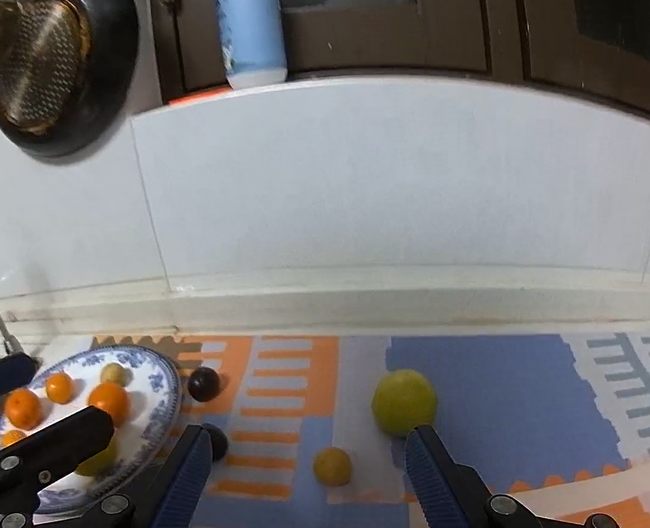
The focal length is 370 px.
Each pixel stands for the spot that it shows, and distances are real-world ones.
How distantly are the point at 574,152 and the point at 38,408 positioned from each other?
0.586 m

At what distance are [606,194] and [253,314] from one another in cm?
41.3

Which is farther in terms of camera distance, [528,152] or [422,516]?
[528,152]

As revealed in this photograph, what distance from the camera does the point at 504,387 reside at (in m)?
0.281

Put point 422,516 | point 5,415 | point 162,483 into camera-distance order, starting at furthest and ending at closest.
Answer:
point 5,415
point 422,516
point 162,483

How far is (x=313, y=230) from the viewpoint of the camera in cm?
36.5

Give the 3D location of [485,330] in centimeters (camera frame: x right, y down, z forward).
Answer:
(16.8, 6.4, 35.9)

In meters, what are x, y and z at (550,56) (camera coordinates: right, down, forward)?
(0.253, -0.249, 0.320)

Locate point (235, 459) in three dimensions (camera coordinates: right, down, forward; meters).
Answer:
(-0.064, 0.139, 0.236)

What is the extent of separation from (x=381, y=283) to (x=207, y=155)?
0.213m

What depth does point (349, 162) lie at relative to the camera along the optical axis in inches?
13.19

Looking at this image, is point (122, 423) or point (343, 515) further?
point (122, 423)

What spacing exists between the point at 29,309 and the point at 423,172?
53.9 cm

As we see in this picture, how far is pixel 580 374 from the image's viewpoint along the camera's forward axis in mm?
283

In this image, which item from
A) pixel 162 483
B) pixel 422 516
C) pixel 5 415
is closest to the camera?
pixel 162 483

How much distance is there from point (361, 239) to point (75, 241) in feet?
1.101

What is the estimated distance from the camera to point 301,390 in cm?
30.1

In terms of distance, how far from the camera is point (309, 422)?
268 mm

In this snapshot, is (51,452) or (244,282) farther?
(244,282)

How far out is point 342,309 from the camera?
0.381 meters

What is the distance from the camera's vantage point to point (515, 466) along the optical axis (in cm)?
20.9

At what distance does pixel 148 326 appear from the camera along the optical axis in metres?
0.407

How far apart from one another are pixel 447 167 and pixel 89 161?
36.6 centimetres
